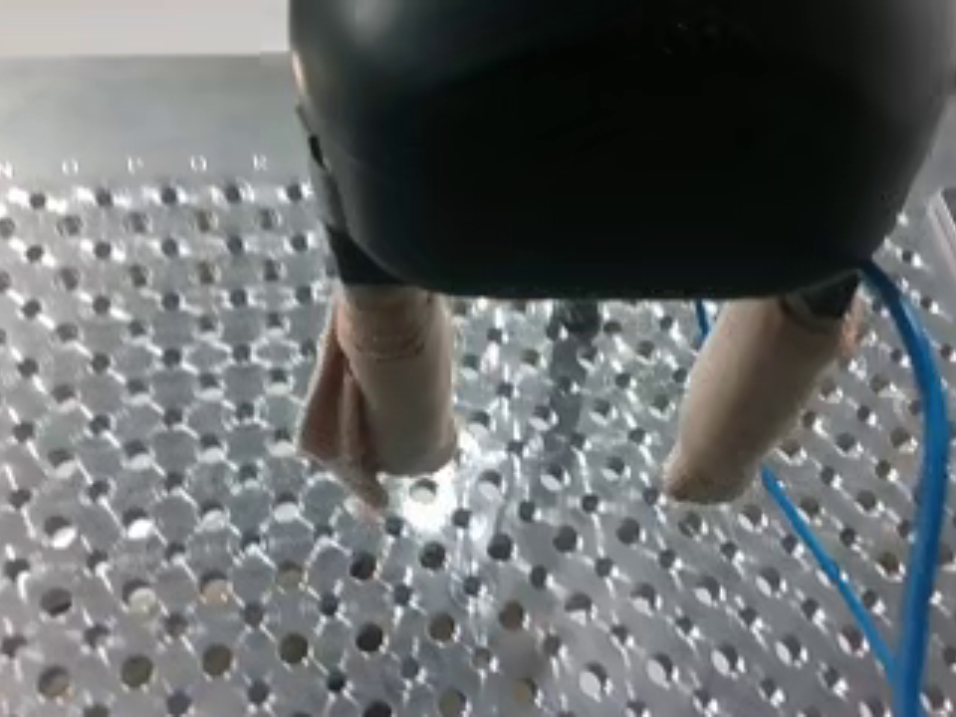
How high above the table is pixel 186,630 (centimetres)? It's 0.0 centimeters up.
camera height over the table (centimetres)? It's 25.7 centimeters up.
